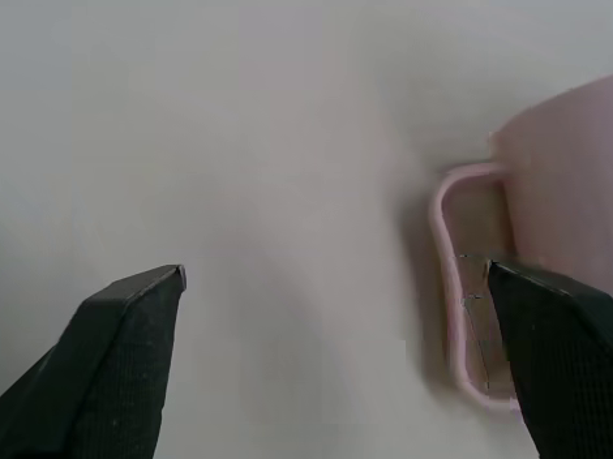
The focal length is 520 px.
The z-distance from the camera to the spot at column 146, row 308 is 8.0cm.
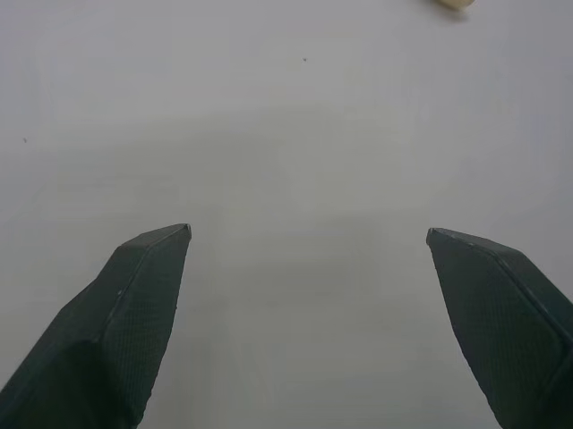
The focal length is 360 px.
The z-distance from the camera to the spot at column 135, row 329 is 6.6cm.
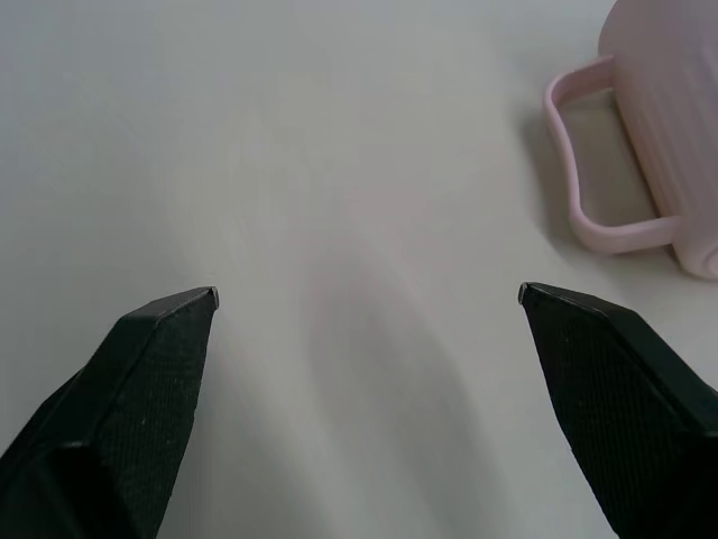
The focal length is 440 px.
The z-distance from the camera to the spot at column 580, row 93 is 19.4cm.
